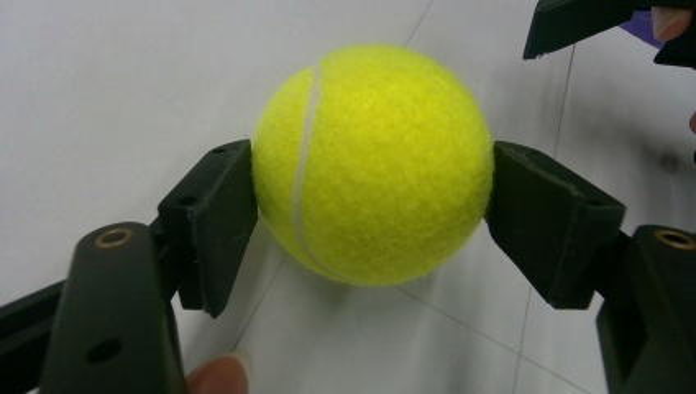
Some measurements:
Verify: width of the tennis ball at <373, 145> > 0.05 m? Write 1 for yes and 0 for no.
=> 1
